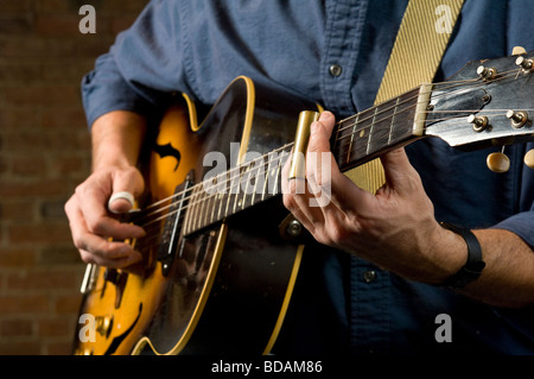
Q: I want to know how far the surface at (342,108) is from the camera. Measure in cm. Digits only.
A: 165
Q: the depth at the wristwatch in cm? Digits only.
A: 146
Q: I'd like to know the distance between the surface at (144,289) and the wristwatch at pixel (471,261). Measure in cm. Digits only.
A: 63
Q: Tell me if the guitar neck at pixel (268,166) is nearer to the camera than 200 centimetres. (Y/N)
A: Y
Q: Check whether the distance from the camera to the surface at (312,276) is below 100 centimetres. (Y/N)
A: N
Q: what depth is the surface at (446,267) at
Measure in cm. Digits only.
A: 146
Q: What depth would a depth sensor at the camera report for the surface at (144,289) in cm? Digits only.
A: 181
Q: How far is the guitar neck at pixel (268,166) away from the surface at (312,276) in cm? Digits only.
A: 26
